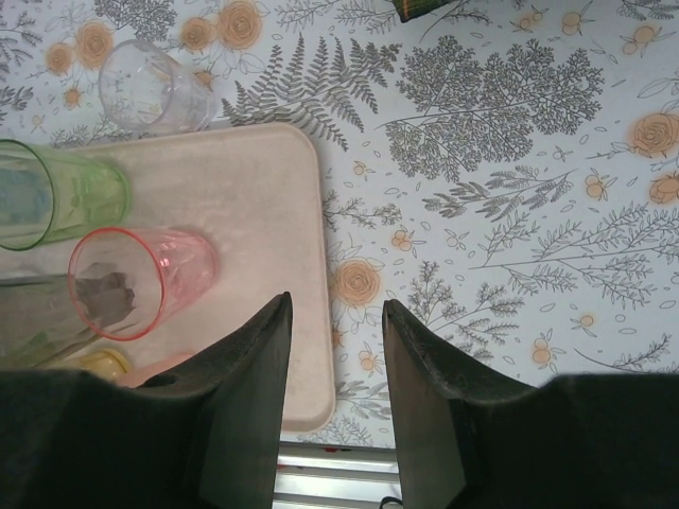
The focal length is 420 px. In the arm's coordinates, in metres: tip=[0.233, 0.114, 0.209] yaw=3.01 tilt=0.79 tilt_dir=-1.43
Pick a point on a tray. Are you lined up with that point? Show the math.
Tray: pixel (241, 186)
Spot straight below the gripper: (403, 250)
Error right in the image ~ -0.140 m
Error up in the image ~ 0.052 m
Image right, in the arm's axes = (cos(yaw), sin(yaw)) = (cos(3.01), sin(3.01)) = (-0.991, 0.131)
Image up, in the arm's axes = (-sin(yaw), cos(yaw)) = (-0.131, -0.991)
Move = error right * image right + error up * image up = -0.140 * (-0.991, 0.131) + 0.052 * (-0.131, -0.991) = (0.132, -0.070) m
Target = tip + move = (0.233, 0.114) + (0.132, -0.070) = (0.365, 0.044) m
Length of the move = sqrt(0.132**2 + (-0.070)**2) = 0.149 m
Lined up (within 0.02 m)? 0.149 >= 0.02, so no
